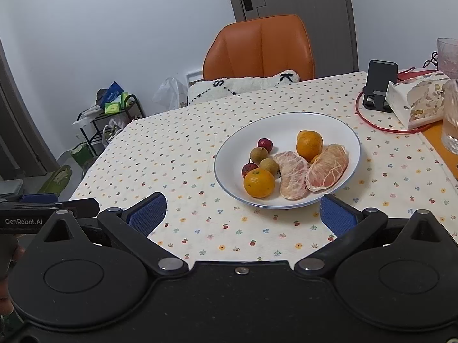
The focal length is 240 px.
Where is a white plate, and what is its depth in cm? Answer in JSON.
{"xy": [282, 129], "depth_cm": 41.1}
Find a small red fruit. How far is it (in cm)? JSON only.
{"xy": [266, 143], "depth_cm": 38.1}
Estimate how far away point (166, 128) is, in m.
0.585
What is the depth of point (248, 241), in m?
0.266
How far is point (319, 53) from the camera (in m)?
1.741
